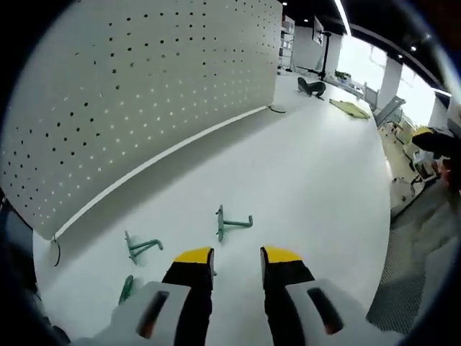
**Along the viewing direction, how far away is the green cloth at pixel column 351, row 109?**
57 cm.

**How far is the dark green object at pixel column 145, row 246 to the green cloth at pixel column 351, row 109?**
95 cm.

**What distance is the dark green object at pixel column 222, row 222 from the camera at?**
17 cm.

